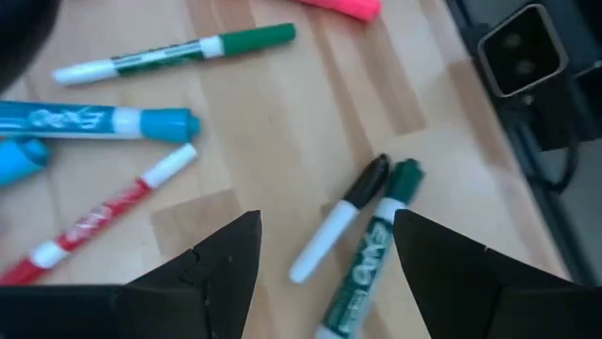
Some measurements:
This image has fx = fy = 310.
If you slide a card upward over the picture from the bottom, which of the light blue marker at (34, 119) or the green marker at (237, 42) disappears sooner?
the light blue marker
If this photo were rotated a quarter turn clockwise, would the green marker at (237, 42) end up below or above the light blue marker at (34, 119)?
below
In the camera view, which side of the green marker at (237, 42), right or left, faces toward the gripper?
right
On which side of the light blue marker at (34, 119), right or left as the camera sees it, should a brace go so it doesn't tip when the gripper pulls it sideways?
right
